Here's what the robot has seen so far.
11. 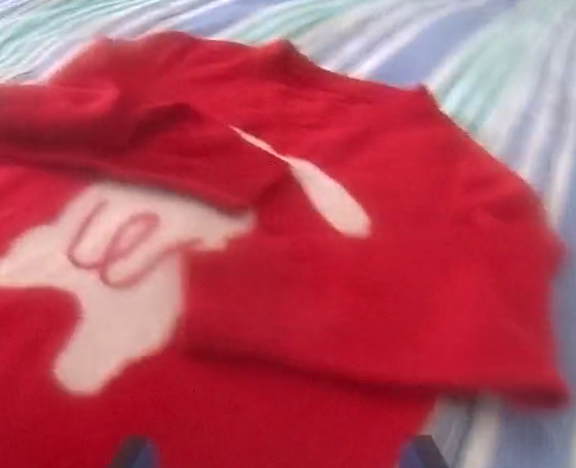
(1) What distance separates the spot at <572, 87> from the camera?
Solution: 52.7 cm
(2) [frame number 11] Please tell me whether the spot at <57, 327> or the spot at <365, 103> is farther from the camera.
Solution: The spot at <365, 103>
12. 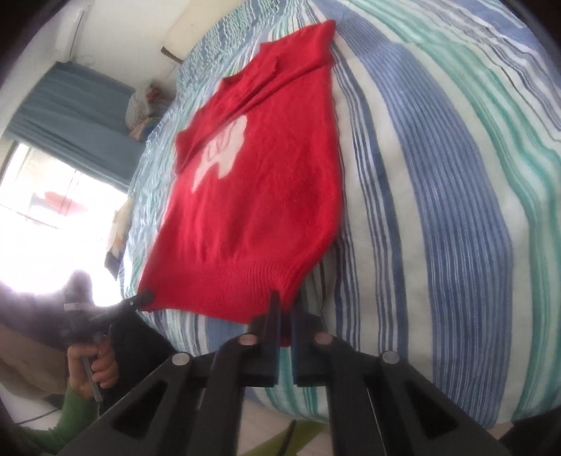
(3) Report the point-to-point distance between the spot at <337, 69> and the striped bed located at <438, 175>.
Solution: 16.6 cm
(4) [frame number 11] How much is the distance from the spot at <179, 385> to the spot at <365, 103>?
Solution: 27.3 cm
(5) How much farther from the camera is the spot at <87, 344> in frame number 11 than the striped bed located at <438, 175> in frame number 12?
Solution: 12.4 cm
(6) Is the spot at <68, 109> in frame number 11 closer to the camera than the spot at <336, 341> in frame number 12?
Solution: No
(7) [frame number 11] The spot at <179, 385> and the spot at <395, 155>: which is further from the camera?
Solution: The spot at <395, 155>
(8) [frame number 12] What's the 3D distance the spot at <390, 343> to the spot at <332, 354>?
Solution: 5.4 cm
